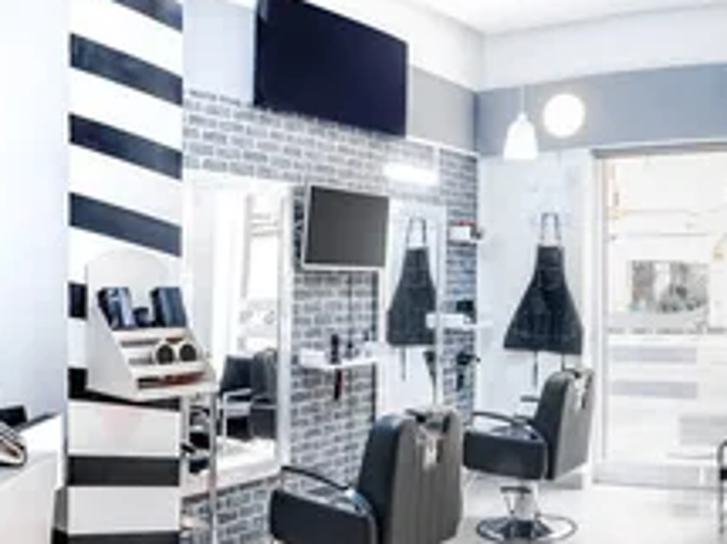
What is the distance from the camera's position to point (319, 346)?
18.8ft

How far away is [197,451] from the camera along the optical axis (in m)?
4.60

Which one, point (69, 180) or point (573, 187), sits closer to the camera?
point (69, 180)

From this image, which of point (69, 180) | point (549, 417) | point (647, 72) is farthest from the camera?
point (647, 72)

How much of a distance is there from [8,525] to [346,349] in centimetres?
309

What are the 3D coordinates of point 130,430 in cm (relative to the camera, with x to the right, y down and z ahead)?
(-76, 55, 365)

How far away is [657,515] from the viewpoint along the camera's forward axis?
6.07 metres

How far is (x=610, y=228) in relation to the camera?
720 cm

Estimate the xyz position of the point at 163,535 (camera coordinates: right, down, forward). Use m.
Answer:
(-0.67, 0.92, 3.69)

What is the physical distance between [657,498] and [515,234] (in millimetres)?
2101

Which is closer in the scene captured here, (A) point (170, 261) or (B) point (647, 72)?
(A) point (170, 261)

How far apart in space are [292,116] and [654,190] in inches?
110

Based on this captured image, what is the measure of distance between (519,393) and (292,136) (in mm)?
2572

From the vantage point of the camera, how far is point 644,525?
230 inches

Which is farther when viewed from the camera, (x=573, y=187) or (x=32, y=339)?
(x=573, y=187)

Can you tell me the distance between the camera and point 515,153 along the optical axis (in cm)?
614

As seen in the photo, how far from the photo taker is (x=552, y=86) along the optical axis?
7218 millimetres

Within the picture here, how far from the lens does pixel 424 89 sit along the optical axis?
22.4ft

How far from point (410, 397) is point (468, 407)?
811 mm

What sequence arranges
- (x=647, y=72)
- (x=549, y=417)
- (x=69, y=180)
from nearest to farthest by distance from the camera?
(x=69, y=180)
(x=549, y=417)
(x=647, y=72)

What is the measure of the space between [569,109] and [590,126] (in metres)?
0.20

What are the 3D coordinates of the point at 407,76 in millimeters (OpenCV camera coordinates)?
(302, -1203, 6567)

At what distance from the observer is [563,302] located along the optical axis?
690 centimetres
